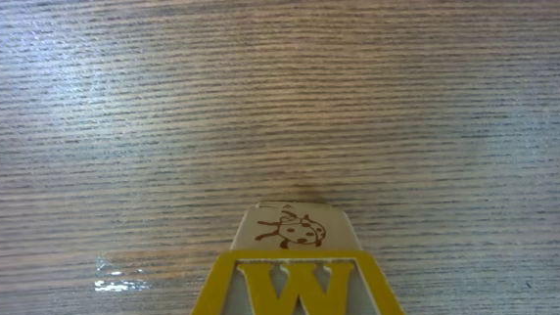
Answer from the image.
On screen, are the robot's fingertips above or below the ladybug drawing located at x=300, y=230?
Below.
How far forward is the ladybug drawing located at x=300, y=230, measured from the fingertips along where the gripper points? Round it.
0.01 meters forward.
